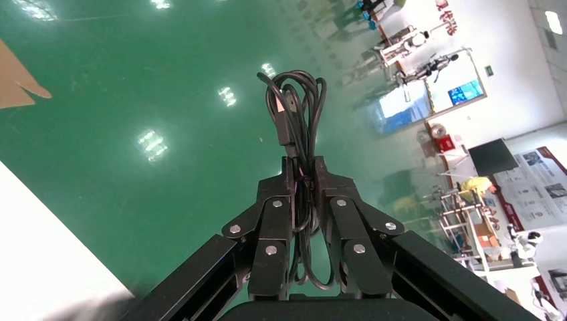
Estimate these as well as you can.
Question: please estimate depth for the surface at (276, 39)
Roughly is fine. Spell it out.
Answer: one thousand one hundred forty-eight millimetres

Question: Figure out whether the surface at (95, 265) or the surface at (175, 140) is nearer the camera.
Answer: the surface at (95, 265)

Question: Estimate the distance from the camera to the surface at (130, 163). Roughly is fine. Spell it out.
Answer: four hundred ninety-eight millimetres

Question: Find the distance between the surface at (95, 265) and the surface at (178, 19). Roughly is fine. Spell it out.
Answer: five hundred eighty-nine millimetres

Question: How much distance lies between the surface at (442, 49) and the surface at (276, 39), point to point? Roughly is fine. Spell it out.
Answer: four thousand seven hundred forty-four millimetres

Question: Estimate depth: the surface at (442, 49). Roughly is fine. Spell it out.
Answer: four thousand eight hundred twenty millimetres

